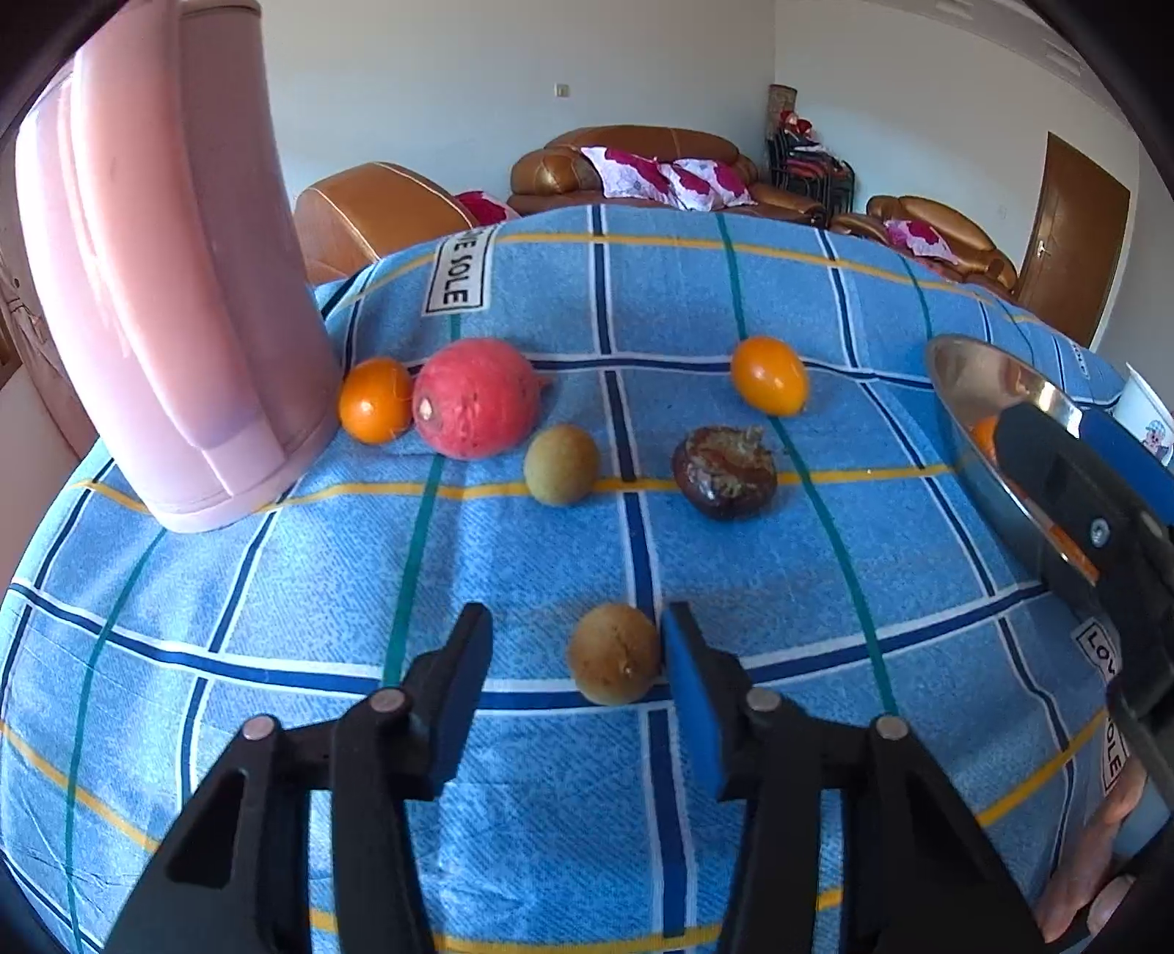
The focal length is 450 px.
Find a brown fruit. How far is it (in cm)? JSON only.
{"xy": [613, 650], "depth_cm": 10.7}
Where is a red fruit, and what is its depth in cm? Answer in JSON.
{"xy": [475, 398], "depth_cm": 15.5}
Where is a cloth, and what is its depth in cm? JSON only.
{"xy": [572, 829], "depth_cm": 9.2}
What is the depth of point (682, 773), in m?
0.102
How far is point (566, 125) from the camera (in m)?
1.940
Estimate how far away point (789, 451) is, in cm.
18.5
